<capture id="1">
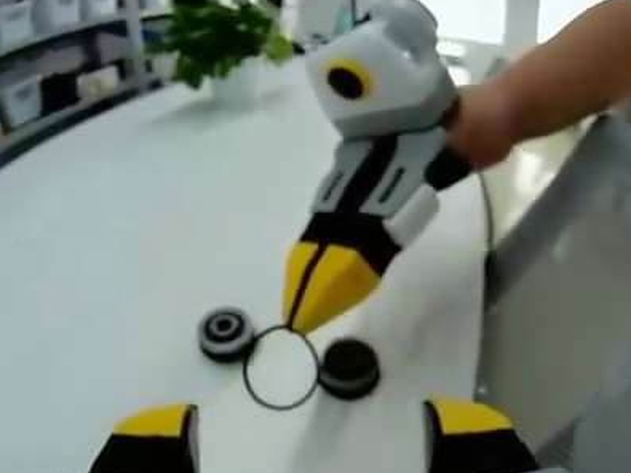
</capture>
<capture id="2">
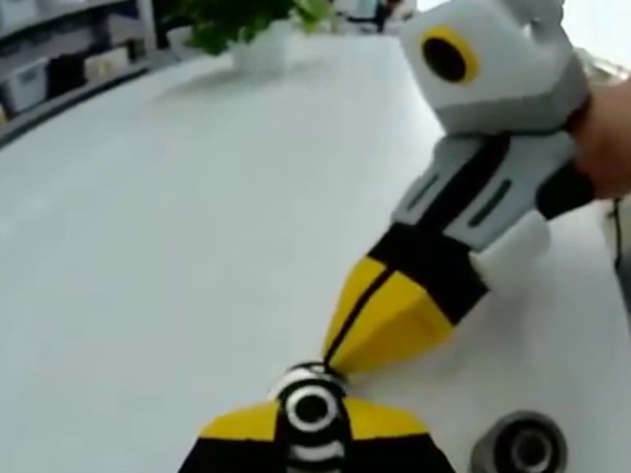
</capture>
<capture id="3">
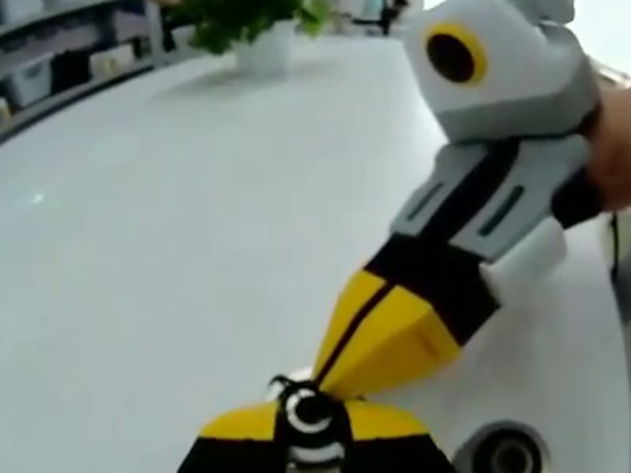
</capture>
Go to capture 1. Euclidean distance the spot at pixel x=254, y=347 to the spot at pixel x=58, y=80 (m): 2.41
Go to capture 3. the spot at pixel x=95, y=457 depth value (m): 0.11
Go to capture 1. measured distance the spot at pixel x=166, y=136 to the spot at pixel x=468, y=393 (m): 0.71
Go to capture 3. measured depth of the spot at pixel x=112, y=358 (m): 0.16
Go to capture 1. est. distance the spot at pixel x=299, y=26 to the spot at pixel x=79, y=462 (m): 5.44
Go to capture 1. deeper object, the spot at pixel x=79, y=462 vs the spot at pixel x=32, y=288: spot at pixel x=32, y=288
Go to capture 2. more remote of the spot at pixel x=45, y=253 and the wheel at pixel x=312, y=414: spot at pixel x=45, y=253
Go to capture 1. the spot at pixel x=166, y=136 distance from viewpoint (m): 0.66
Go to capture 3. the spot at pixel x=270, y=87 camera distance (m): 0.60
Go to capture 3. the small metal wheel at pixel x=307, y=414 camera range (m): 0.12
